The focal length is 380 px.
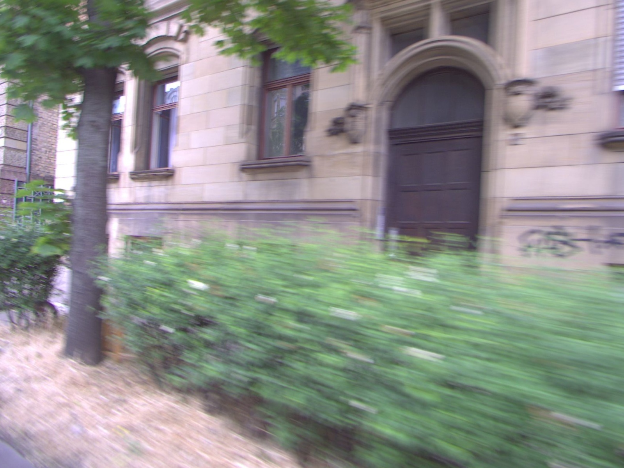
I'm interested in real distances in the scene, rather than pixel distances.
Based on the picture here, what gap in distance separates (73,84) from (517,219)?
4.45 metres

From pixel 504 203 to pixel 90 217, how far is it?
4.04 metres

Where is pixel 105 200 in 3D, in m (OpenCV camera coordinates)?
(-1.66, -0.26, 3.12)

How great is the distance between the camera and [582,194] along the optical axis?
3835mm

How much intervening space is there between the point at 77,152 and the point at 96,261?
91 cm

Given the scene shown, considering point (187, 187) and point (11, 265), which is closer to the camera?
point (11, 265)

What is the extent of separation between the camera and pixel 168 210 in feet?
23.2

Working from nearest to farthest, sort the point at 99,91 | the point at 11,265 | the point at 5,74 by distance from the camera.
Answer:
1. the point at 5,74
2. the point at 99,91
3. the point at 11,265

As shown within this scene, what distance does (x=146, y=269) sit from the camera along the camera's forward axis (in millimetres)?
2566

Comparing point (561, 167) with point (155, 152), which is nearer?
point (561, 167)

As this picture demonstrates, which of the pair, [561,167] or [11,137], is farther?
[11,137]

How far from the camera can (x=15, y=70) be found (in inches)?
107

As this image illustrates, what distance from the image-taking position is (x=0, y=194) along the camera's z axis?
10.9 m

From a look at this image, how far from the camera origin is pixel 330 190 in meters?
5.38

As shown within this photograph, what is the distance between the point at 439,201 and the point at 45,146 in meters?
12.1

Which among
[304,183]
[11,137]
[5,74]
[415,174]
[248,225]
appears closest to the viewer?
[5,74]

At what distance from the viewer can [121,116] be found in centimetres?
858

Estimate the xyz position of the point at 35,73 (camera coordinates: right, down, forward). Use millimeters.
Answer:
(-2029, -1134, 2875)

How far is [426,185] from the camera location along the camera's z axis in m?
5.06

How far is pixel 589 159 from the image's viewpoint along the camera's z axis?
3838 mm

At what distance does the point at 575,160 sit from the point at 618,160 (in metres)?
0.34

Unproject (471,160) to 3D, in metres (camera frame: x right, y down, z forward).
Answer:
(1.96, -0.86, 4.75)

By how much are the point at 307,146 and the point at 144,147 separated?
4.10m
